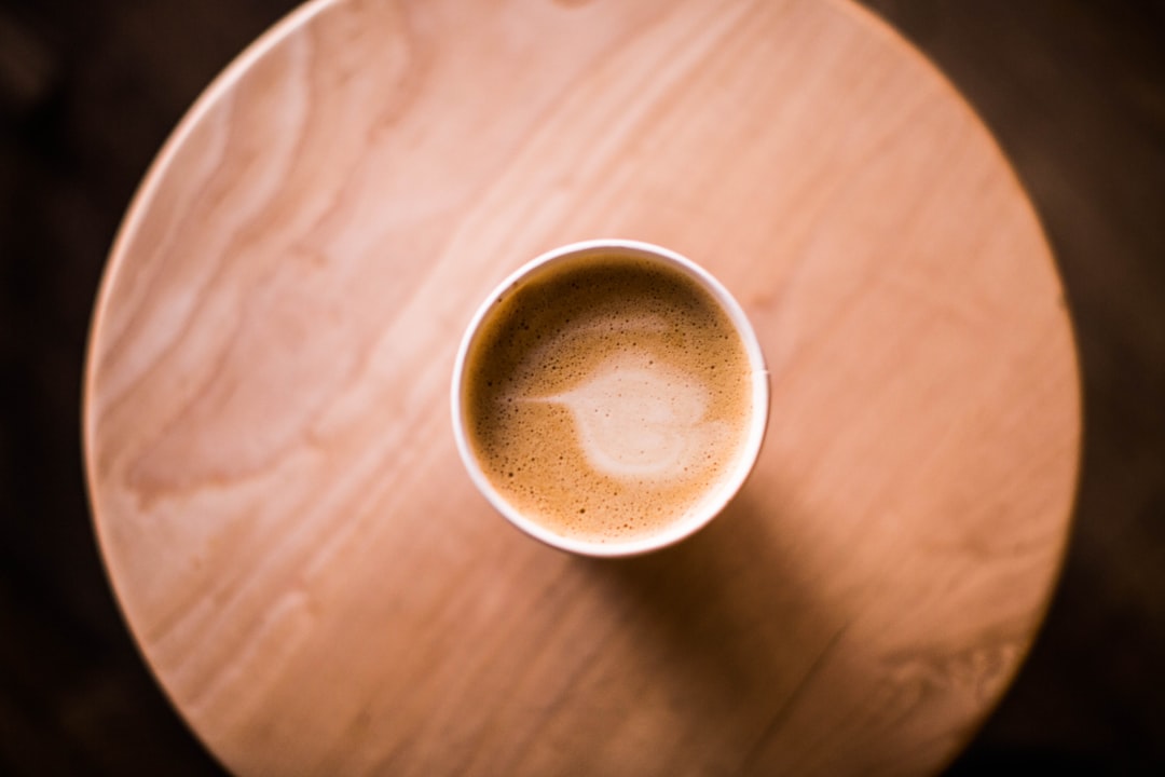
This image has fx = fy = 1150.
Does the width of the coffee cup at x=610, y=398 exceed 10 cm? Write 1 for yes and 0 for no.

0

